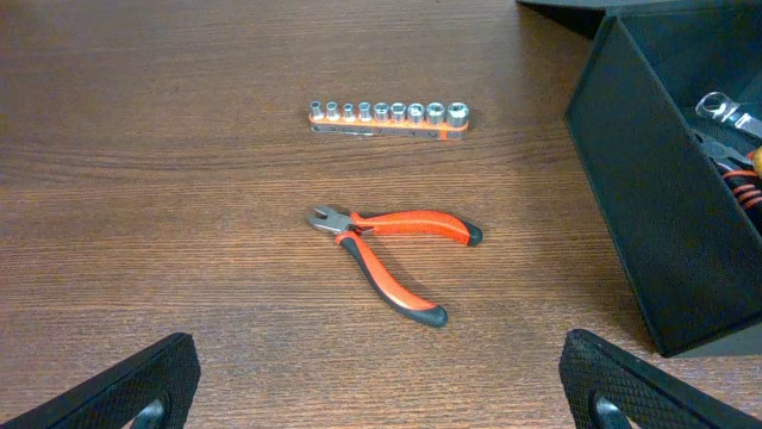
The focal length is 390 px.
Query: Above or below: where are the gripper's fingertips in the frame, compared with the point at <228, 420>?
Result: Above
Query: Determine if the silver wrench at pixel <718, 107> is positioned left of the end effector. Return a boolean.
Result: False
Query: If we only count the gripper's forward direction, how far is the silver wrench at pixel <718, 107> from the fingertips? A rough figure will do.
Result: 212 mm
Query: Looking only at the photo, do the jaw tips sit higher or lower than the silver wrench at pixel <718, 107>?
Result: Lower
